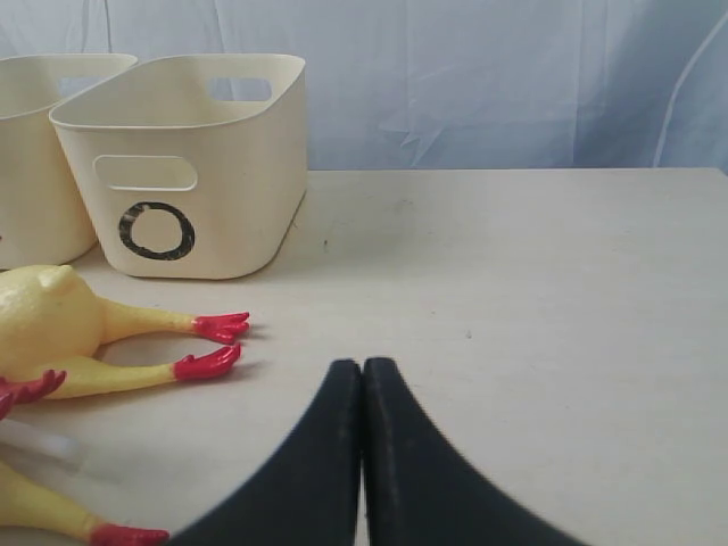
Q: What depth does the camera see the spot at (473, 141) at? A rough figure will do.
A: approximately 0.77 m
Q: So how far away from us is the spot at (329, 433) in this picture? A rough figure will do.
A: approximately 0.09 m
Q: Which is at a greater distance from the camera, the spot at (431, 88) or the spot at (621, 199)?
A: the spot at (431, 88)
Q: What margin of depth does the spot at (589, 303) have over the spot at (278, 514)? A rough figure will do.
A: approximately 0.39 m
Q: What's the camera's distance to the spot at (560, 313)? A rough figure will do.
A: approximately 0.44 m
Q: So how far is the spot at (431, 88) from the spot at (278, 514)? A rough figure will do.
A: approximately 0.73 m
